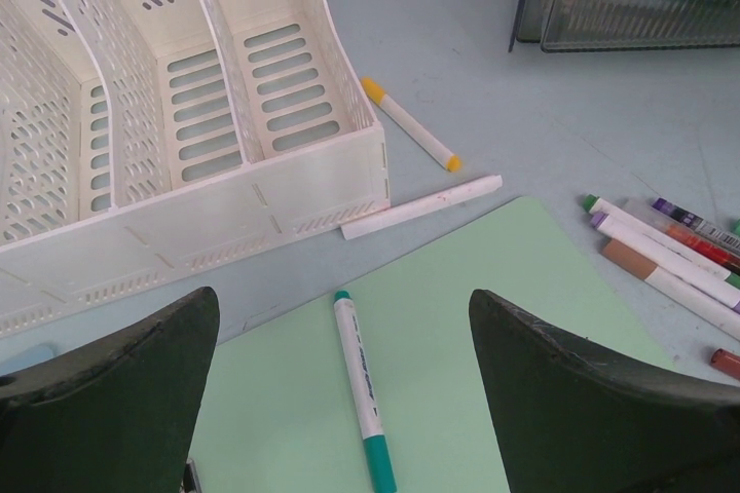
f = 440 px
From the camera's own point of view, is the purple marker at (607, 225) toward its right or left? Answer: Right.
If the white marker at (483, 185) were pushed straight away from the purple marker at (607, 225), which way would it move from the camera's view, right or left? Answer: Left.
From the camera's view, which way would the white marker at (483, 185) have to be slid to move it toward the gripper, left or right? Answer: Left.
